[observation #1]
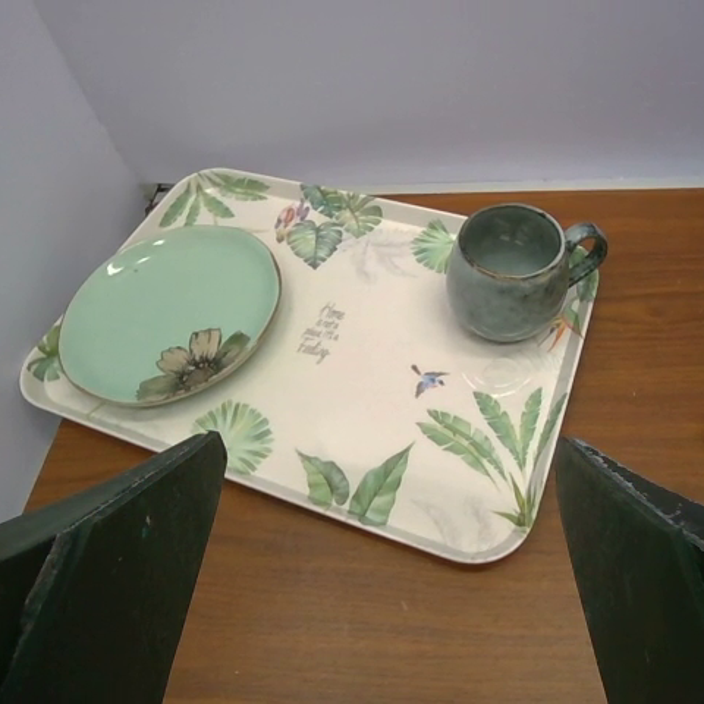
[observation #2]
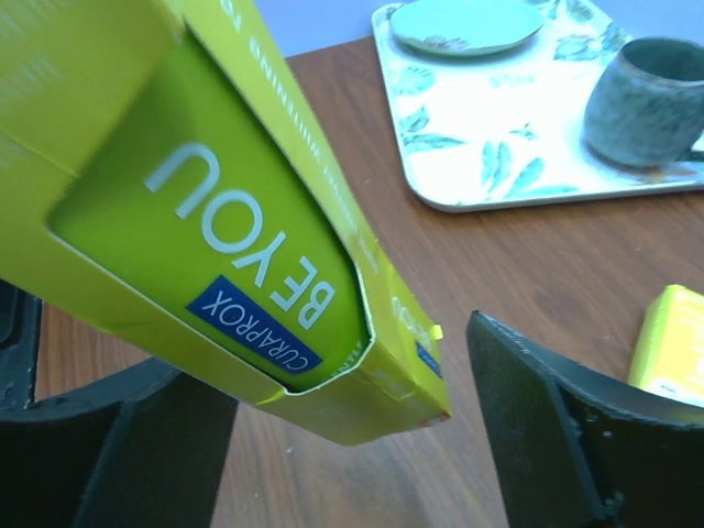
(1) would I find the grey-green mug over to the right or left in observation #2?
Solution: right
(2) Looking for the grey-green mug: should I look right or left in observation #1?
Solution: right
